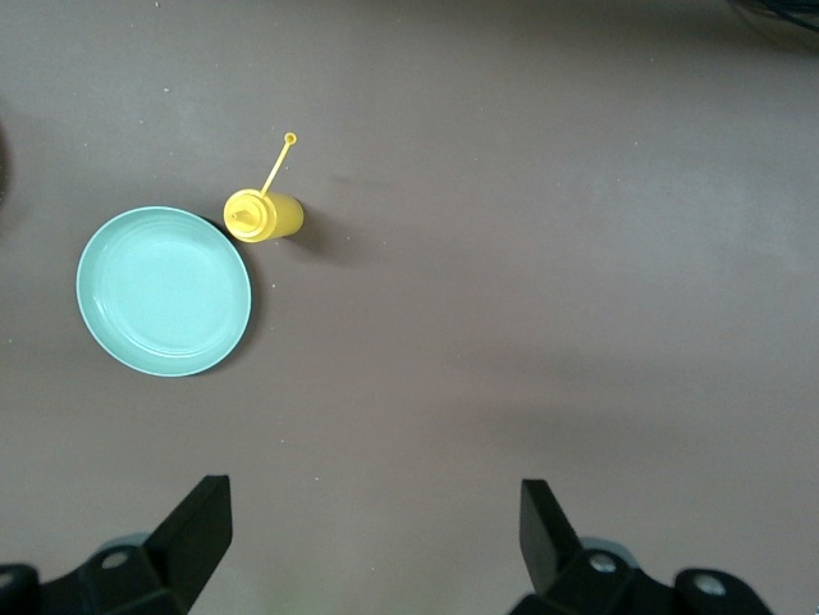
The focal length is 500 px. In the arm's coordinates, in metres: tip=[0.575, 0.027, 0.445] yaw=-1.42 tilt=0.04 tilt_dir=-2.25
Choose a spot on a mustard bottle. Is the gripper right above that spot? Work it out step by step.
Mustard bottle: at (265, 213)
Where the gripper would land: (389, 305)
Error right in the picture: about -0.106 m
Error up in the picture: about 0.105 m
Picture right, in the arm's axes = (cos(yaw), sin(yaw)) = (cos(-1.42), sin(-1.42)) = (0.150, -0.989)
Picture up, in the arm's axes = (-sin(yaw), cos(yaw)) = (0.989, 0.150)
Move = error right * picture right + error up * picture up = -0.106 * (0.150, -0.989) + 0.105 * (0.989, 0.150) = (0.088, 0.121) m
Target = tip + move = (0.575, 0.027) + (0.088, 0.121) = (0.663, 0.148) m
Length of the move = sqrt(0.088^2 + 0.121^2) = 0.150 m
Lined up (within 0.02 m)? 0.150 >= 0.02, so no
